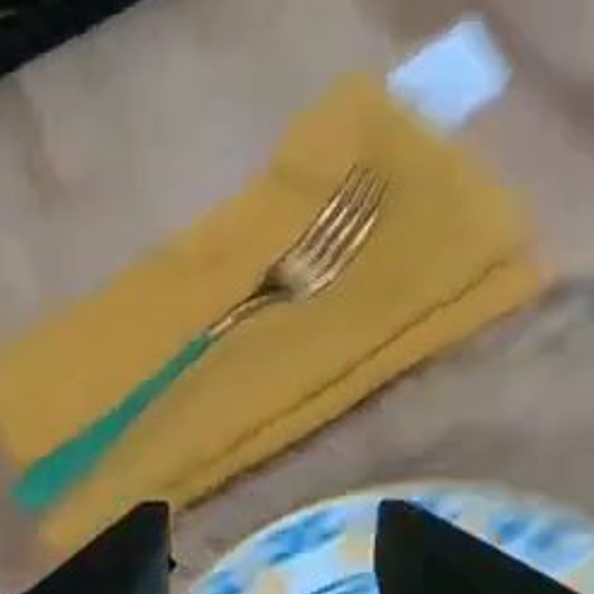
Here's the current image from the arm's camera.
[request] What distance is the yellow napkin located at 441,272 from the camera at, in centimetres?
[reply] 30.7 cm
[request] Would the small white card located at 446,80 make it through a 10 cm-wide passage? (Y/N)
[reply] Y
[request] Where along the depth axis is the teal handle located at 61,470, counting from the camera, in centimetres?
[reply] 32.5 cm
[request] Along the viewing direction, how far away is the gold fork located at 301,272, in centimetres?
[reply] 33.3 cm
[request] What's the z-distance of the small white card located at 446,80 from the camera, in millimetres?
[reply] 374 mm
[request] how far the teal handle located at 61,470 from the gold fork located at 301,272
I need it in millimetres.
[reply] 131 mm
